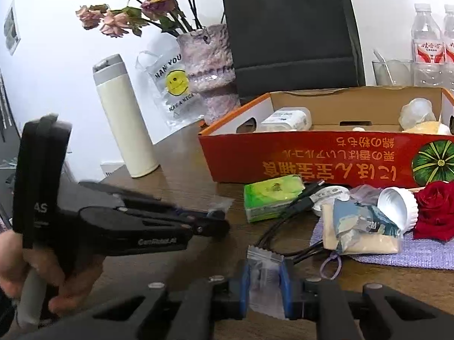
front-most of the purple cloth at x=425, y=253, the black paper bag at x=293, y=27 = The purple cloth.
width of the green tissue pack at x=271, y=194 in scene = 5.9 cm.
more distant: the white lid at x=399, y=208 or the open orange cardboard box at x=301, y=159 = The open orange cardboard box.
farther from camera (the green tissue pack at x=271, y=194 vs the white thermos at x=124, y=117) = The white thermos.
